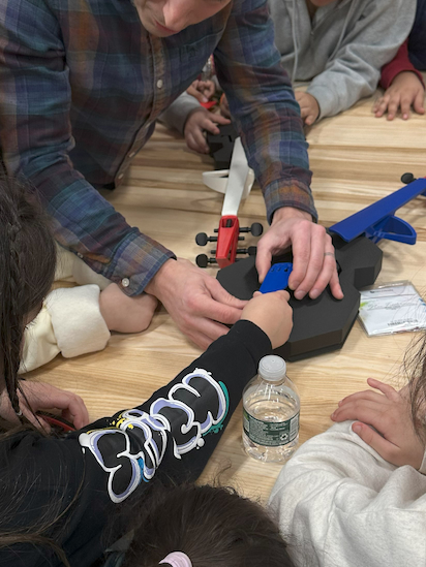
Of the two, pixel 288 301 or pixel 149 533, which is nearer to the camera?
pixel 149 533

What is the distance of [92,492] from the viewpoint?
30.8 inches

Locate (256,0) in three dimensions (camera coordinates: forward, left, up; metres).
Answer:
(1.39, -0.08, 0.55)

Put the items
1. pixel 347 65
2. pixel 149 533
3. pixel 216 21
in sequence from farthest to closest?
pixel 347 65 > pixel 216 21 > pixel 149 533

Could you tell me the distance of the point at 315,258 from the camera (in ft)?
3.85

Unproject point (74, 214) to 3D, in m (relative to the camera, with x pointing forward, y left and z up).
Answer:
(1.21, 0.23, 0.12)

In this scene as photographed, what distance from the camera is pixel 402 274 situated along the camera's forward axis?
4.12 feet

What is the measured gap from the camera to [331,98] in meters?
1.75

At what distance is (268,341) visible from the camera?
1.03 m

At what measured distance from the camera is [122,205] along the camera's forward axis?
1.48 metres

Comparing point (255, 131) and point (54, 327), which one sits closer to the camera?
point (54, 327)

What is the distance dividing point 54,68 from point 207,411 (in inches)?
25.5

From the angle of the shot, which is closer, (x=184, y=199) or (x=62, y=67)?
(x=62, y=67)

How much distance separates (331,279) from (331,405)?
0.74 ft

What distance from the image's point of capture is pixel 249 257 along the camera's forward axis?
1249 millimetres

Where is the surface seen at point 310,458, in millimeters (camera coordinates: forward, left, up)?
(902, -119, -212)

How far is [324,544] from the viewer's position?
0.80 m

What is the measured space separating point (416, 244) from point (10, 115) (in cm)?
74

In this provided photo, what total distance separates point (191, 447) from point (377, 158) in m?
0.93

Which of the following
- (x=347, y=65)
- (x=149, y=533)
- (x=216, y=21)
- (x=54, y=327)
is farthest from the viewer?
(x=347, y=65)

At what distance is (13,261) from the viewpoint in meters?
0.73

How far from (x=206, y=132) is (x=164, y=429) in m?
0.93

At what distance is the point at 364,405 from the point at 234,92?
766 millimetres
